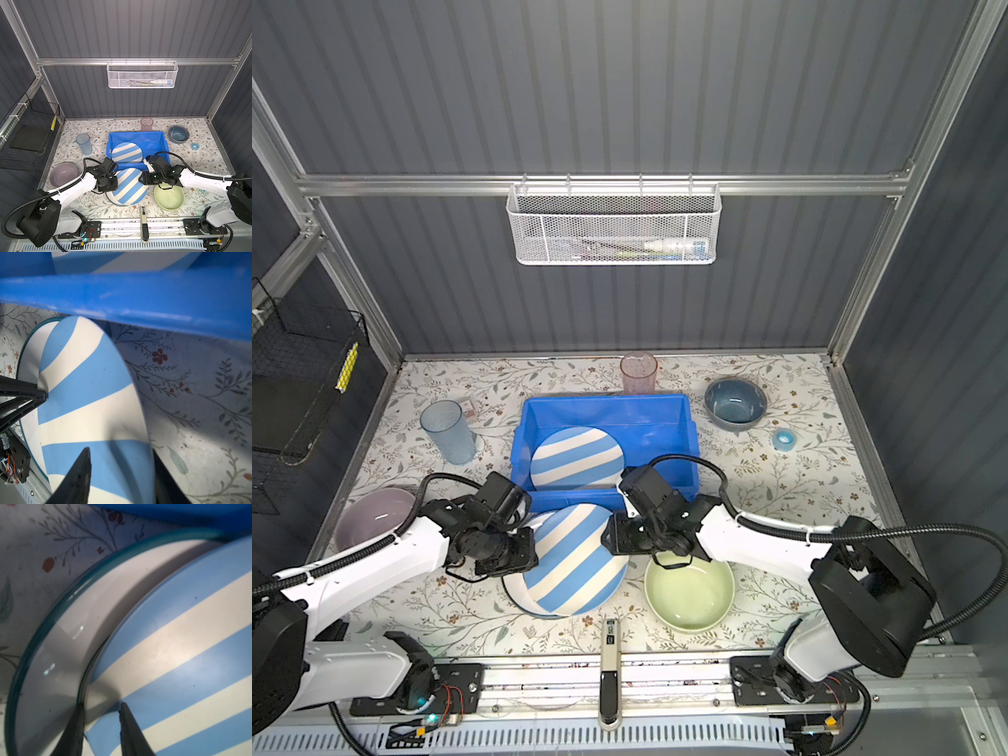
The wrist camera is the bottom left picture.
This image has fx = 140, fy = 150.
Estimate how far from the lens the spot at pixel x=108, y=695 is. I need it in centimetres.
About 8.8 cm.
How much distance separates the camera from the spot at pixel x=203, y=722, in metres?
About 0.110 m.
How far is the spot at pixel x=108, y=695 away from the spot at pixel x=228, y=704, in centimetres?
About 8.0 cm.
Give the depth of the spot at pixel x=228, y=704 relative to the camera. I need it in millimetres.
About 107 mm.
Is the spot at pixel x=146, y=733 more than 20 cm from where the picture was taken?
No.
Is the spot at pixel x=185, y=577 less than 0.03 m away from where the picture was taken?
No.
